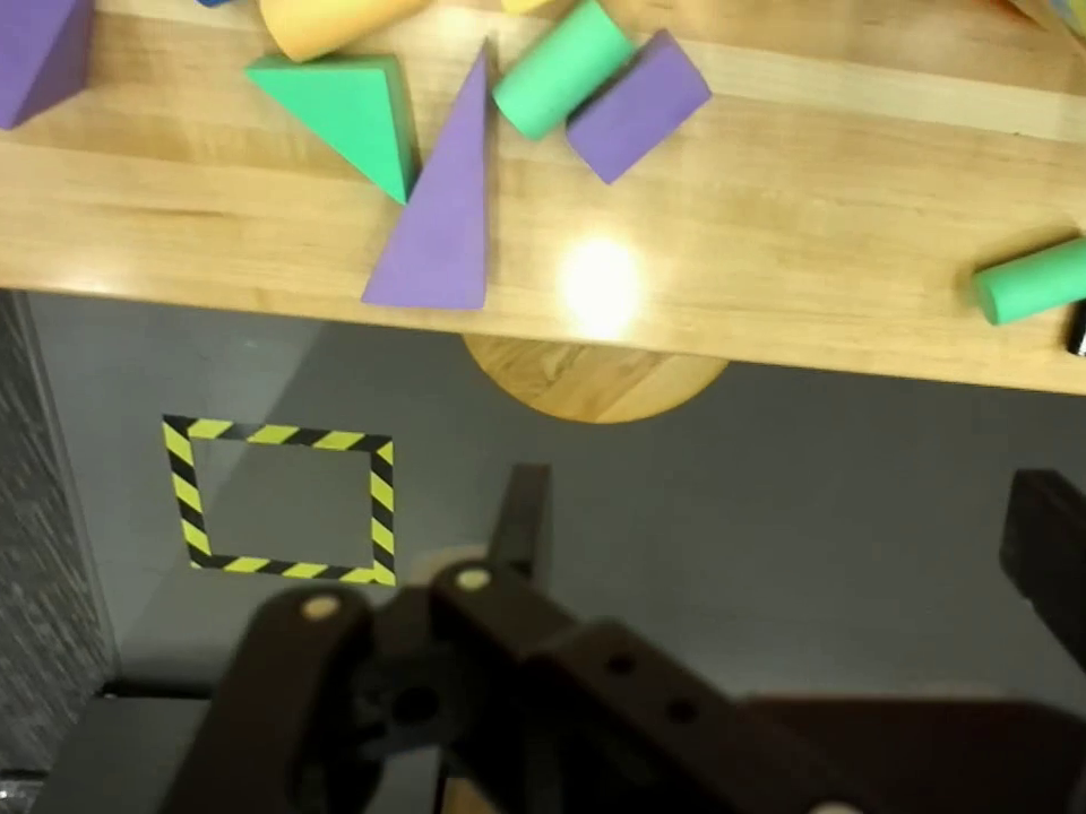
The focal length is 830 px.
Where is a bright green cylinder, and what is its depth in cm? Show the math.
Pixel: (1044, 278)
Opposite edges: (1034, 251), (1053, 308)
Size in pixels = √((1053 − 1034)² + (308 − 251)²) = 60 px
True size ≈ 3.7 cm
Distance = focal length × true size / size in pixels = 830 × 3.7 / 60 = 51.2 cm
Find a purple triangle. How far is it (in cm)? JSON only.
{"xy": [441, 216], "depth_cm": 47.2}
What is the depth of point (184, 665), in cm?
224.6
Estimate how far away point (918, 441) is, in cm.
187.7
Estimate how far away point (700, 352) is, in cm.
57.3
